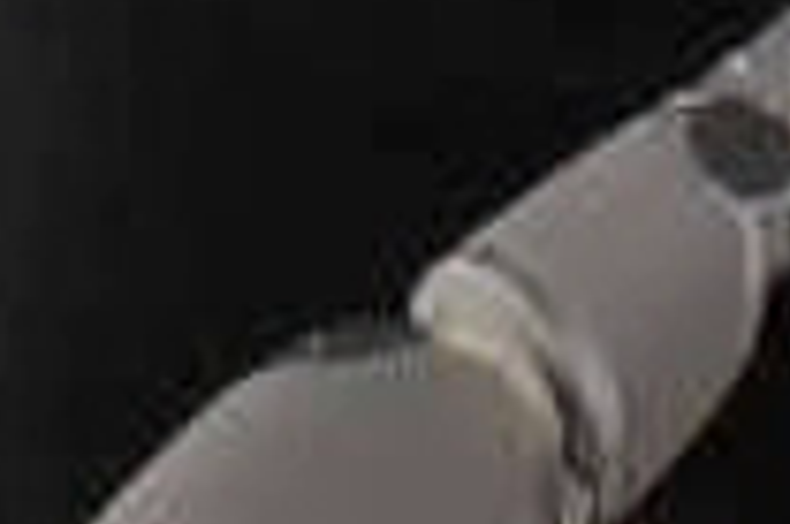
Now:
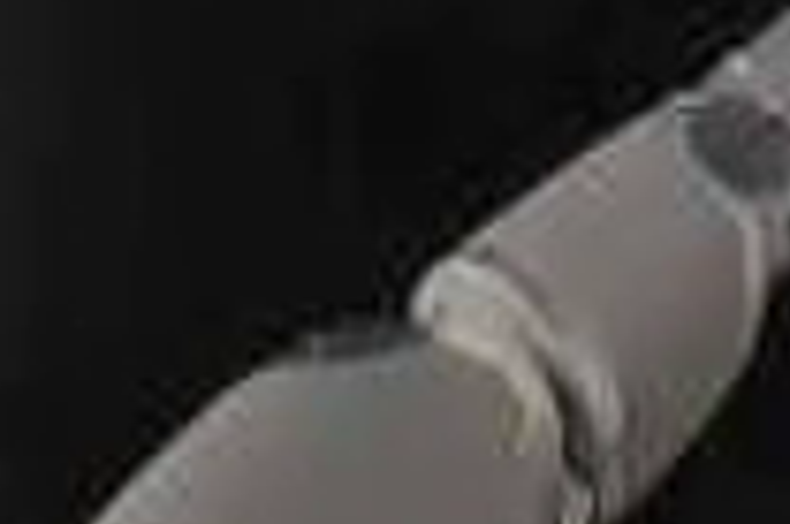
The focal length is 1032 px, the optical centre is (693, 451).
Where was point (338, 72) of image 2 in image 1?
[431, 123]
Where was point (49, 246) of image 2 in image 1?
[135, 296]
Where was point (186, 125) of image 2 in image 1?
[275, 175]
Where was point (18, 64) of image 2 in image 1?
[101, 111]
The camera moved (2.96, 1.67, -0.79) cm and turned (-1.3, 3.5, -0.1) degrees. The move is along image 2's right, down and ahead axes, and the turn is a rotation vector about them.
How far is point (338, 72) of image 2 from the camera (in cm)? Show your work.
In image 1: (431, 123)
Lens distortion: too large to triangulate
Estimated depth ≈ 78.6 cm
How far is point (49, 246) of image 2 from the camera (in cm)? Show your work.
In image 1: (135, 296)
Lens distortion: too large to triangulate
Estimated depth ≈ 83.0 cm
